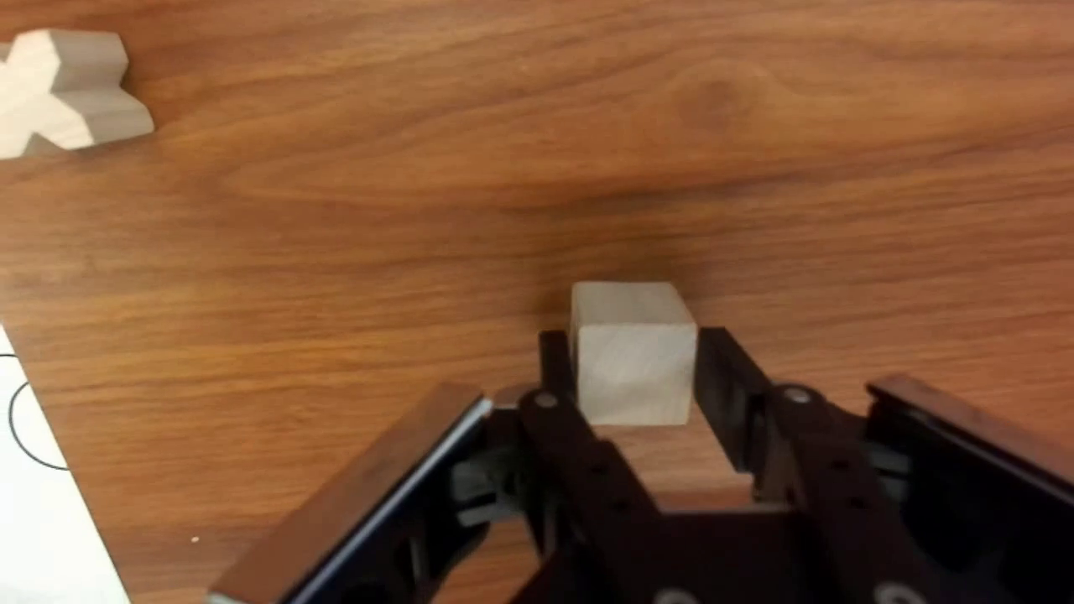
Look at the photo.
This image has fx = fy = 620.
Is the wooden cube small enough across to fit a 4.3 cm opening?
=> Yes.
